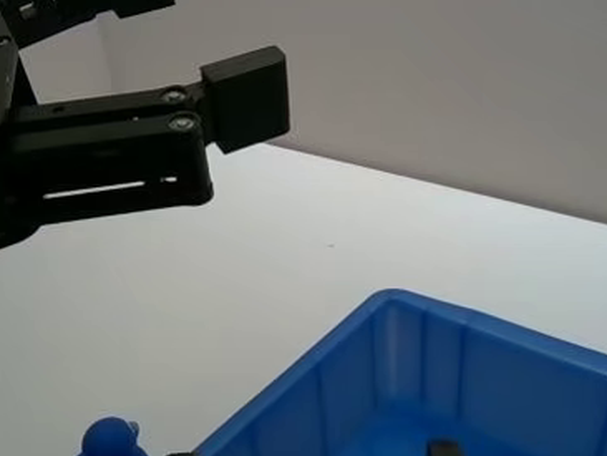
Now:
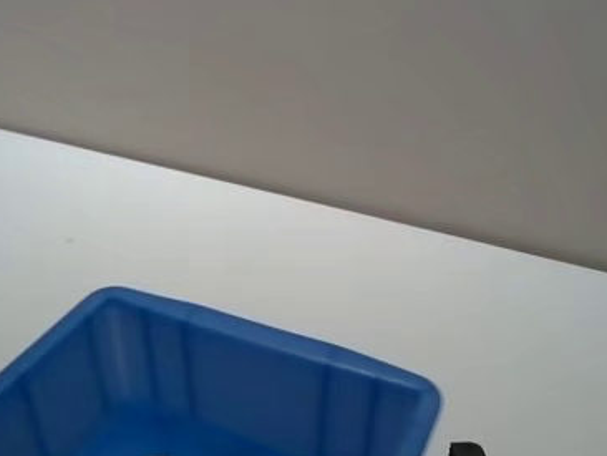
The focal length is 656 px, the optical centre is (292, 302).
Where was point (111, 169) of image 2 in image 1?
[366, 181]
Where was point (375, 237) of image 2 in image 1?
out of view
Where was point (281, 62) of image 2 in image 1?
[549, 73]
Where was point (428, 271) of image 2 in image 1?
out of view
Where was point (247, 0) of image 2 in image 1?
[519, 13]
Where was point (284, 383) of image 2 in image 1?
[565, 396]
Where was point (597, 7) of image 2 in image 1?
out of view
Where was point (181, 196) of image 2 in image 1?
[434, 207]
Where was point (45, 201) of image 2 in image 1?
[307, 209]
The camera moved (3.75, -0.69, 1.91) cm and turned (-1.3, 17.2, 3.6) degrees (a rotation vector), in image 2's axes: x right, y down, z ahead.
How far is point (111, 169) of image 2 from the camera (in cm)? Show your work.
In image 1: (366, 181)
Lens distortion: small
Corrected for the turn = (366, 181) rotated by (1.3, -17.2, -3.6) degrees = (159, 166)
Parallax in x = 159 - 111 = 48 px
Pixels from centre = 159 - 292 = -133 px
Depth = (focal length * move right - pixels from centre * move ahead) / parallax = (656 * 3.75 - (-133) * 1.91) / 48 = (2460 - (-254.03)) / 48 = 2714.03 / 48 = 56.5 cm
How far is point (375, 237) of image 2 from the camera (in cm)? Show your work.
In image 1: out of view, so can't triangulate
Depth ≈ 50.0 cm
